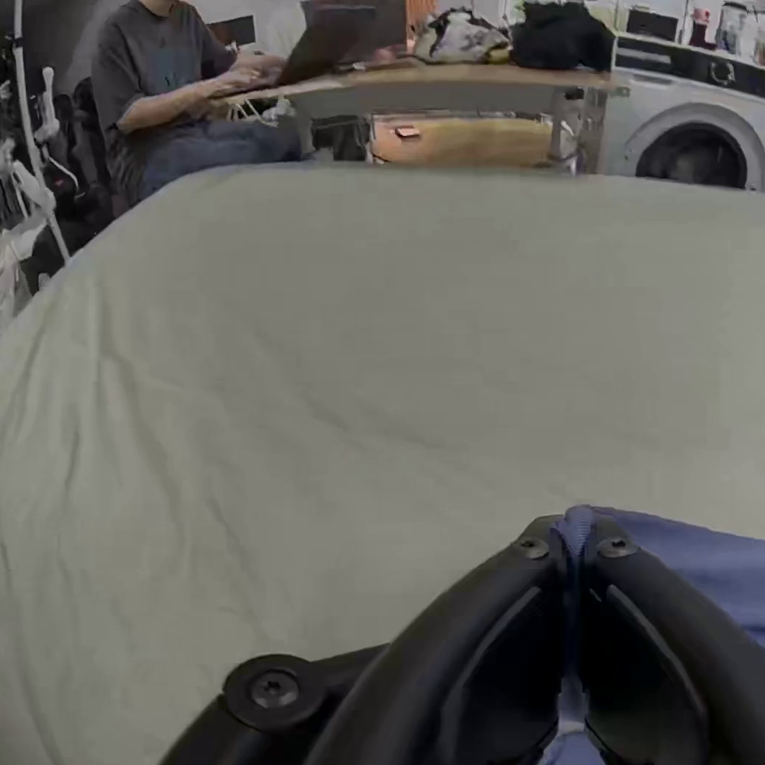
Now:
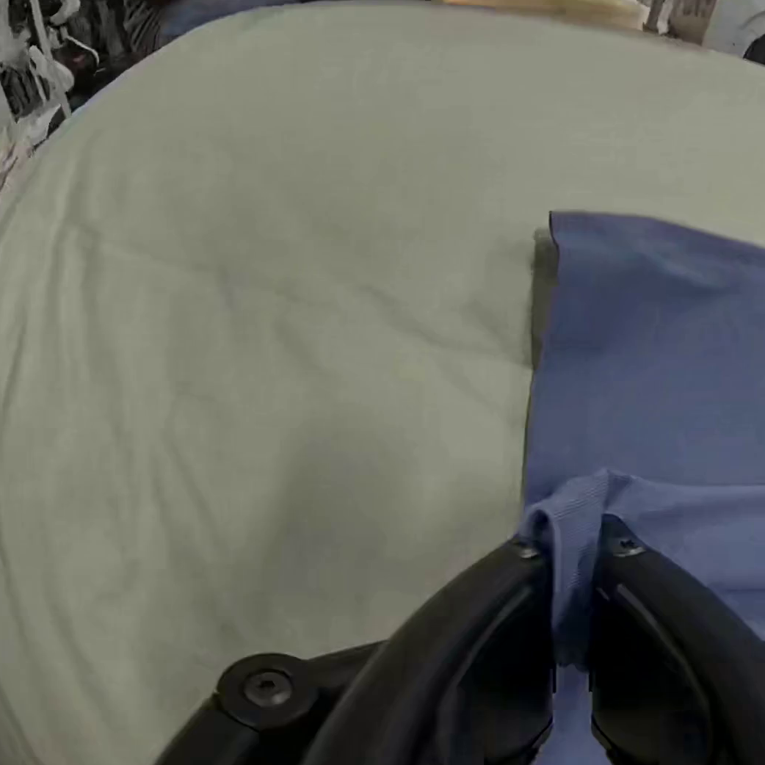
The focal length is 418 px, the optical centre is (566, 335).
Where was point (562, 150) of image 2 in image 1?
[438, 298]
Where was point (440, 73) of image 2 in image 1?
[364, 240]
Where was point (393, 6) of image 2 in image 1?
[334, 169]
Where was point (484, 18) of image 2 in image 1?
[411, 174]
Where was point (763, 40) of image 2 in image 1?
[654, 147]
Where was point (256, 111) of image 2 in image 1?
[236, 274]
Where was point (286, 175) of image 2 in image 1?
[263, 327]
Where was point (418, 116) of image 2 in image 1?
[347, 280]
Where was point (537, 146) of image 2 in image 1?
[422, 297]
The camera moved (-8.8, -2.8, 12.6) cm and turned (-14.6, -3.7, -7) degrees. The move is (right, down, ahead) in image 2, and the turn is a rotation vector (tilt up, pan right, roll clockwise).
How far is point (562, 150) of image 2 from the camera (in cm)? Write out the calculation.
Match in image 1: (438, 298)
Lens distortion: too large to triangulate
Depth ≈ 26.6 cm
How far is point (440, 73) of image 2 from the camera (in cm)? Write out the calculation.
Match in image 1: (364, 240)
Lens distortion: too large to triangulate
Depth ≈ 32.7 cm
